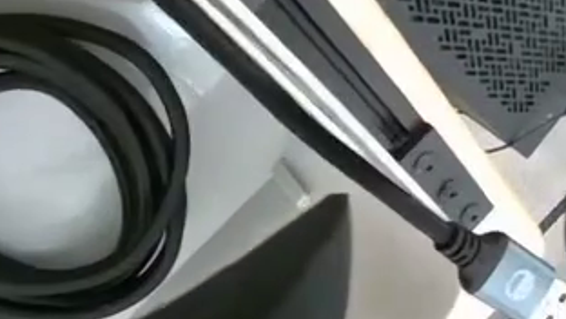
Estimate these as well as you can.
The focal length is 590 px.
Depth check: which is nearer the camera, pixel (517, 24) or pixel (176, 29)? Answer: pixel (176, 29)
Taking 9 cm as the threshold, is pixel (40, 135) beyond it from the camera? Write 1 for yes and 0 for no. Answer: 1
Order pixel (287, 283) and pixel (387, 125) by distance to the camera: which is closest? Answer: pixel (287, 283)
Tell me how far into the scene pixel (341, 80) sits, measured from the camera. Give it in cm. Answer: 16.9 cm
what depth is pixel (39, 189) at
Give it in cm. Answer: 16.2 cm
